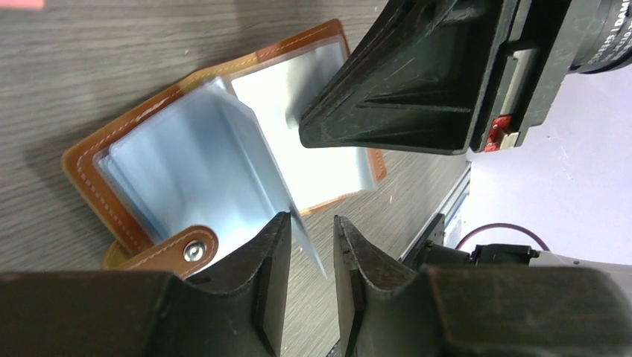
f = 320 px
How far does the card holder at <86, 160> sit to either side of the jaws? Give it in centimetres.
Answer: 8.0 to the left
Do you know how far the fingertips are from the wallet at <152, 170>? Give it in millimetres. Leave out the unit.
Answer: 72
